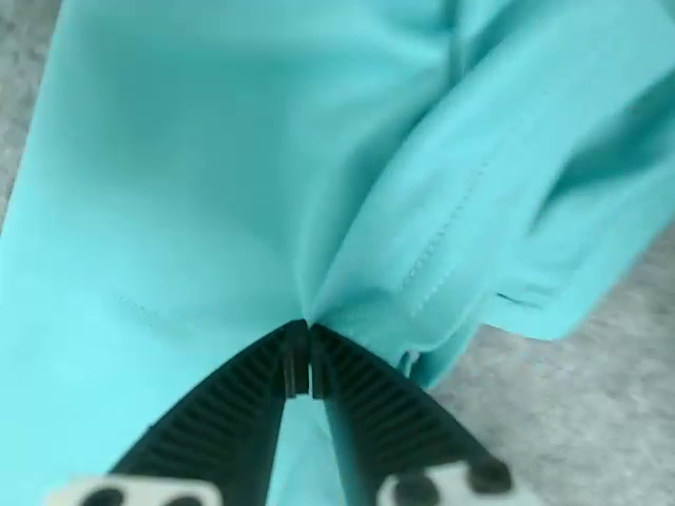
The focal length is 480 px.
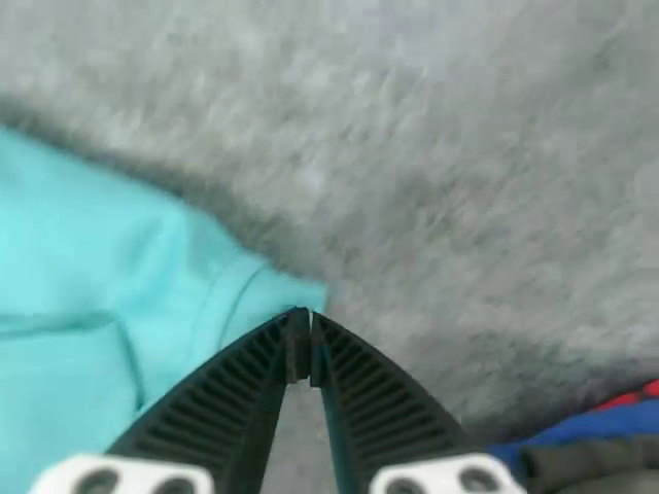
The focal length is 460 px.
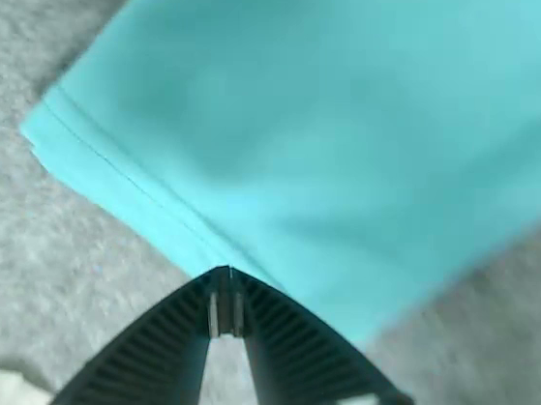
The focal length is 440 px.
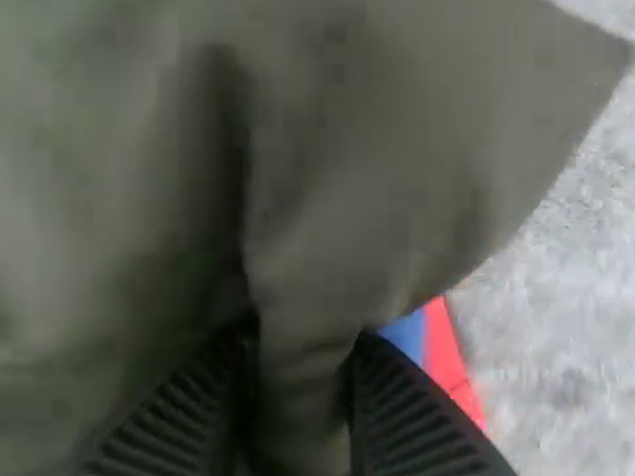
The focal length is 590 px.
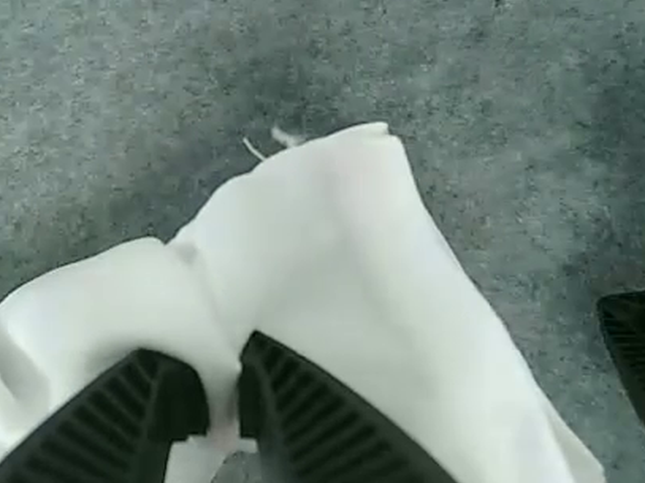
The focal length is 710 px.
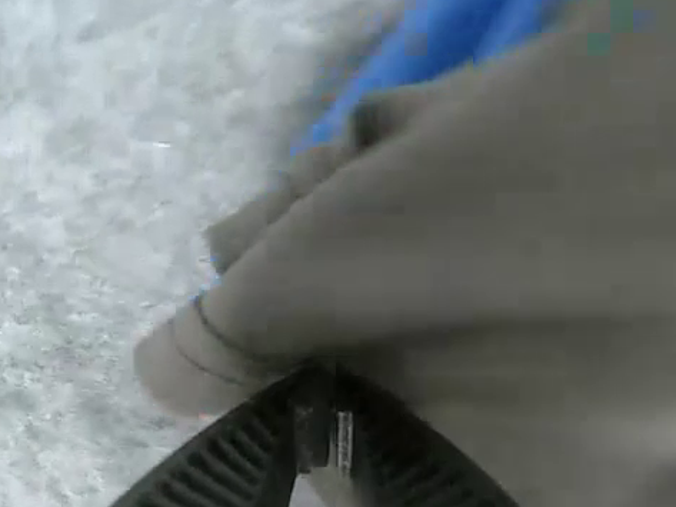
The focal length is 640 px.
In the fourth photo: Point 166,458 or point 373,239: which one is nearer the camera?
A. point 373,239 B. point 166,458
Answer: B
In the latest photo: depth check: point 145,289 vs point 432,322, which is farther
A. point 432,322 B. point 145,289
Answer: B
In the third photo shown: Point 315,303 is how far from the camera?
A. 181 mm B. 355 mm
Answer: A
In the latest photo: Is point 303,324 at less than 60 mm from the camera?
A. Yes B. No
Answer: B
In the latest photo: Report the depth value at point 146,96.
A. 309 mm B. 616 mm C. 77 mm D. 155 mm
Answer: D
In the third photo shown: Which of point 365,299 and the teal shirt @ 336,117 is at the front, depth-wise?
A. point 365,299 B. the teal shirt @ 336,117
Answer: B
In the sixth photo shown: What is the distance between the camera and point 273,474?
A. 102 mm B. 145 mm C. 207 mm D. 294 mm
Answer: A
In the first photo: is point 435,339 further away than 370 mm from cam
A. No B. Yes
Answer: A
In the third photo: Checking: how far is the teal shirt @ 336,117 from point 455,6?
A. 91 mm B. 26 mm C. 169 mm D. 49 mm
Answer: D
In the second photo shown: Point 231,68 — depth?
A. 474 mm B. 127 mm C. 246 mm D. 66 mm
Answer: B
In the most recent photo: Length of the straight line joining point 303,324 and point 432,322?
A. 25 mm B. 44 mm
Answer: A
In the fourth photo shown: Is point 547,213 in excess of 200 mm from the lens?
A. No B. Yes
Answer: A
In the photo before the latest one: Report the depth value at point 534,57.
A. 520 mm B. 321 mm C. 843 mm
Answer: B
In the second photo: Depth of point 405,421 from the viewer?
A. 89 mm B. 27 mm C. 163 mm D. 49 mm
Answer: A
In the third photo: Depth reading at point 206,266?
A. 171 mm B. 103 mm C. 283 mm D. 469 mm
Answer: A
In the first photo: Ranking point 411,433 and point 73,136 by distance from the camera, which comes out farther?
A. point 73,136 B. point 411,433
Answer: A
